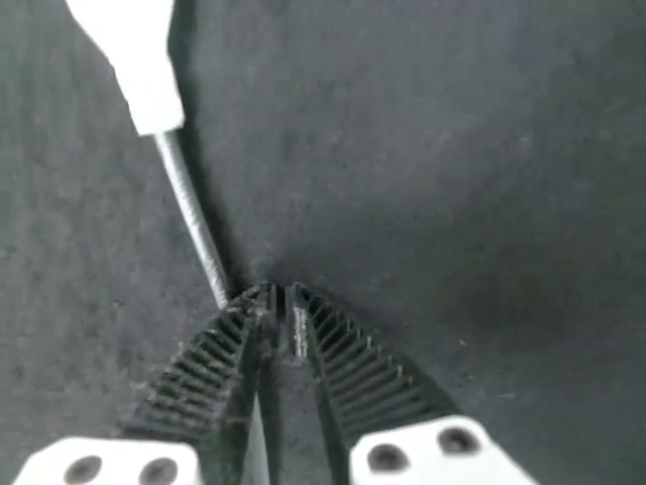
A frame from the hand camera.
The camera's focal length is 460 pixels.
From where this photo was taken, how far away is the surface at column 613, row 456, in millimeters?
138 mm
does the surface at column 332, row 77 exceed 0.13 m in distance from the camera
No
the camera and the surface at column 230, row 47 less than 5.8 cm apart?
No
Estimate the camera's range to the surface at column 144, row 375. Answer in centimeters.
12.9 cm
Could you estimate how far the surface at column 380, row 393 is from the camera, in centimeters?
9.0 cm
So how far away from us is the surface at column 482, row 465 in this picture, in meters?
0.073 m
